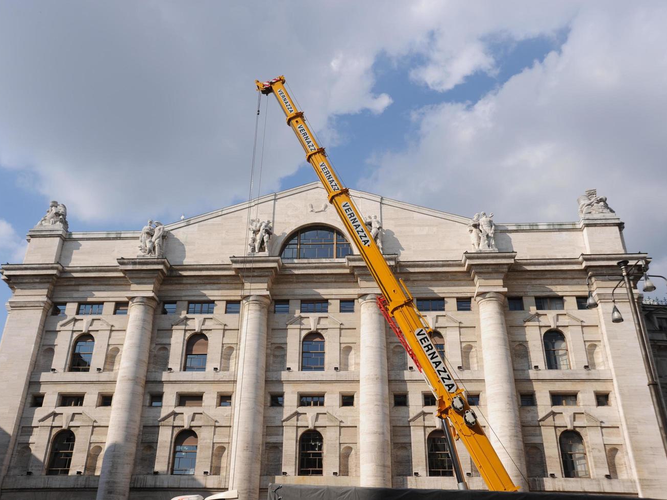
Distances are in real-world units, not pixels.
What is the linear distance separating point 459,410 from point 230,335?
20323 mm

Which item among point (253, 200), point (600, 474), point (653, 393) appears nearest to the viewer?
point (653, 393)

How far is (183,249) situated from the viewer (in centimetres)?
4611

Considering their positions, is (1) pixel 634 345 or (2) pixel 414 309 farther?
(1) pixel 634 345

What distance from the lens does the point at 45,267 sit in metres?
44.4

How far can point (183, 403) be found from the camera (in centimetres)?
4142

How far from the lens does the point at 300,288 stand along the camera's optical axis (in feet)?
145

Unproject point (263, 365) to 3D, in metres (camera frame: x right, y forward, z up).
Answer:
(-4.52, 41.38, -7.43)

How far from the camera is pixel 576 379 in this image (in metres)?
40.3

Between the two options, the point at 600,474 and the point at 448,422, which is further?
the point at 600,474

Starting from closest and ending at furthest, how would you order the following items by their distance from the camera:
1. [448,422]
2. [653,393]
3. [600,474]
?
[653,393]
[448,422]
[600,474]

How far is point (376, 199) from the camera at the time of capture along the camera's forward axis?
46.6 meters

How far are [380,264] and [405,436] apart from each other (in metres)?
13.7

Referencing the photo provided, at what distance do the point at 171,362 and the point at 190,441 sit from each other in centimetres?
532

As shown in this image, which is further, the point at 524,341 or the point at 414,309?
the point at 524,341

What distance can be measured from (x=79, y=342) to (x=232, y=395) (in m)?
11.7

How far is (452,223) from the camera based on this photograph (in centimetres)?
4579

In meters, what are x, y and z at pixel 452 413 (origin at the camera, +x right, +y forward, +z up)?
(5.03, 27.34, -6.91)

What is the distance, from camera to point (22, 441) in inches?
1586

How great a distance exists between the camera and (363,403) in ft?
129

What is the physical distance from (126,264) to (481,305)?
2400 cm

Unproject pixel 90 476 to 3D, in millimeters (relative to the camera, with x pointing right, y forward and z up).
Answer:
(-14852, 38865, -13840)

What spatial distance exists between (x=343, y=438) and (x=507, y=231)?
18248 millimetres
